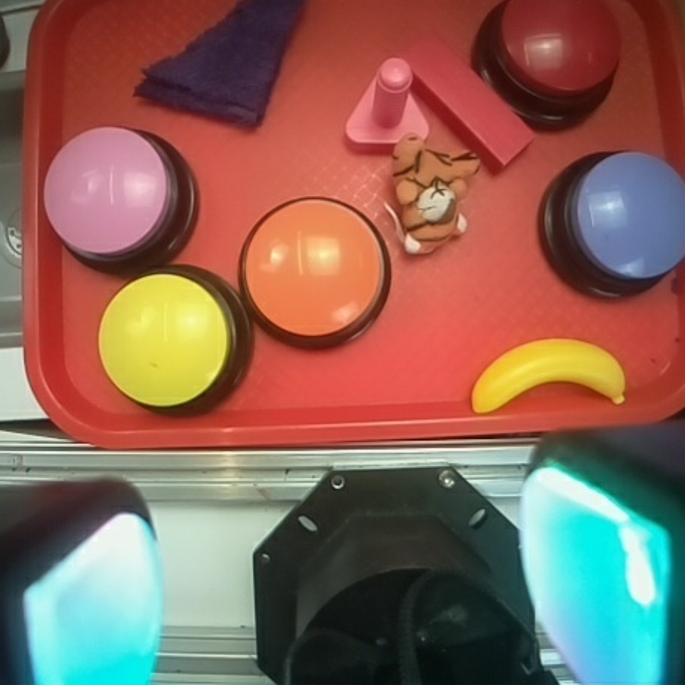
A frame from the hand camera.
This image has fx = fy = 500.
[request] Looking through the back of a transparency of this image, is the yellow button at (165,341) on the right or left of the pink peg toy?
[reply] right
[request] Put a dot at the midpoint of the yellow button at (165,341) and the plush tiger: is the plush tiger to the dot's right or left?
[reply] right
